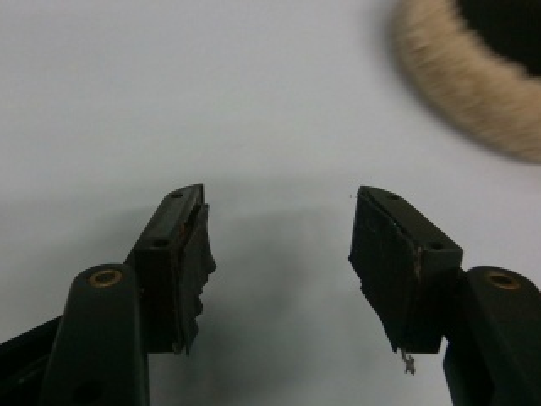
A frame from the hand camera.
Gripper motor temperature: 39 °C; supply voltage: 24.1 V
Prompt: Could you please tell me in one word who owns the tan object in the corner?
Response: Unknown

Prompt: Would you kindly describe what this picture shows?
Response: Two black gripper fingers with worn edges are held open over a plain white surface, with a blurry, fuzzy tan object with a dark middle at the upper right.

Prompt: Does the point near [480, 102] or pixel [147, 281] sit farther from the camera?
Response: Between the point near [480, 102] and pixel [147, 281], the more distant from the lens is the point near [480, 102].

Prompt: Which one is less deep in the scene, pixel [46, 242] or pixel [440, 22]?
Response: Of pixel [46, 242] and pixel [440, 22], the one in front from the camera's view is pixel [46, 242].

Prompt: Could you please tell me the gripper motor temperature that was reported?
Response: The gripper motor temperature is 39 °C.

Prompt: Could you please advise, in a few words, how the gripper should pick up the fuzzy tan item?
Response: Gently, by its rim.

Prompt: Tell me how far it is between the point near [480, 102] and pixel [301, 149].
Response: Between the point near [480, 102] and pixel [301, 149], the distance is 8.8 centimetres.

